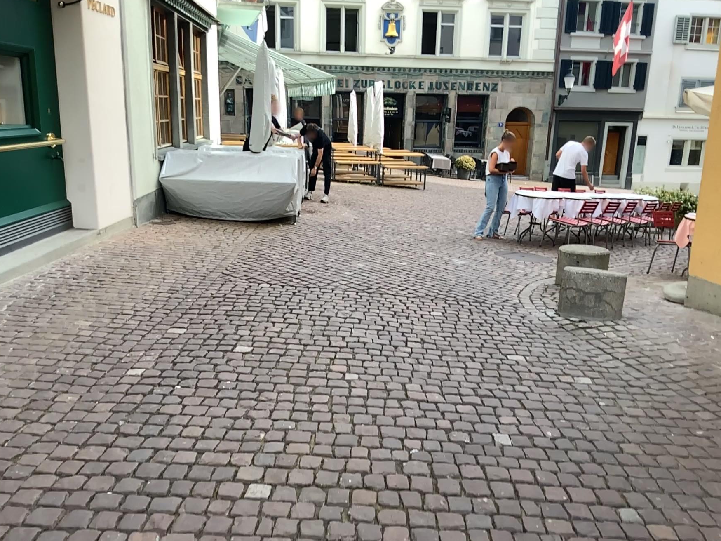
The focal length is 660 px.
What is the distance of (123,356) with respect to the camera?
12.3 feet

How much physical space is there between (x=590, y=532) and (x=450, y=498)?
1.64 feet

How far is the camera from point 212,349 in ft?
12.9

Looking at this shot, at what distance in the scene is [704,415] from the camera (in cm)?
338

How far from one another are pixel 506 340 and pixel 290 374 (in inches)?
62.6

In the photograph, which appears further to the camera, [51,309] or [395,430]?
[51,309]

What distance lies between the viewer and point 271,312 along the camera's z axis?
188 inches

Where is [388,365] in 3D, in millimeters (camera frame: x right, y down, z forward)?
(166, 555, 3834)

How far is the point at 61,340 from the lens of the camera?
3.92m

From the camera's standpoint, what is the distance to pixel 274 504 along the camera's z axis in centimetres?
238

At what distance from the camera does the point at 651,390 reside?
367 centimetres

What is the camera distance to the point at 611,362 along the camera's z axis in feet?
13.5

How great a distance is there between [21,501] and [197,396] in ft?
3.38

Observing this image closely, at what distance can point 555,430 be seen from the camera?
3.09m

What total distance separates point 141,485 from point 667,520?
6.42ft

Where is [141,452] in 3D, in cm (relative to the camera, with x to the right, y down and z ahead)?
(-90, 75, 270)

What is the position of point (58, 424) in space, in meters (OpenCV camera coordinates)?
(-1.34, 0.68, 2.90)

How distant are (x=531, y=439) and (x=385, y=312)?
6.79 feet

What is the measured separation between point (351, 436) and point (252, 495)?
63 cm
